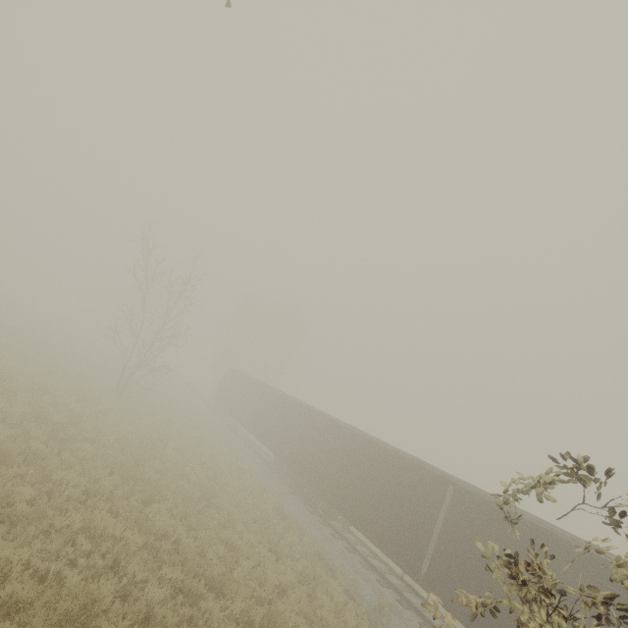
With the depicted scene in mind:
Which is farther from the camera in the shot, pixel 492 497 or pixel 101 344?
pixel 101 344

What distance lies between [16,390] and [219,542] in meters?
11.3

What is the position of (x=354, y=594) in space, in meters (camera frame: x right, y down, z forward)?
(1.49, 10.22, 11.45)

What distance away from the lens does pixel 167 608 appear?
691cm

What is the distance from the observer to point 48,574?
623 cm

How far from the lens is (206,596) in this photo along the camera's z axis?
7.69 m

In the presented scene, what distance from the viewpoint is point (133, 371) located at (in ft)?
68.5

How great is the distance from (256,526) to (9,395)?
11.1m

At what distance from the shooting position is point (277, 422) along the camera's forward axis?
22500mm

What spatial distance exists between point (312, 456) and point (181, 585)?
1118 centimetres

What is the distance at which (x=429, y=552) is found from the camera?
14.4 metres

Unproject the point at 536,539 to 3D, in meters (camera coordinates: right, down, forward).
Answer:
(6.80, 6.89, 9.61)

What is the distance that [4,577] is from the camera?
5.73 meters

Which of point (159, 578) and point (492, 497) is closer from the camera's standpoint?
point (159, 578)

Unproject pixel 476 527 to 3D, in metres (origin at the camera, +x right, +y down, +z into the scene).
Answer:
(5.59, 7.35, 10.81)

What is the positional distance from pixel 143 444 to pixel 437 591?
1265 cm

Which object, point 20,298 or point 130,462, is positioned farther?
point 20,298

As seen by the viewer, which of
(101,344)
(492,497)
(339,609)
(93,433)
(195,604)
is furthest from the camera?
(101,344)

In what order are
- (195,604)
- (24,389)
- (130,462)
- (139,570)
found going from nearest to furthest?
1. (139,570)
2. (195,604)
3. (130,462)
4. (24,389)

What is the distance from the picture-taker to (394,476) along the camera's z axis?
45.7 ft
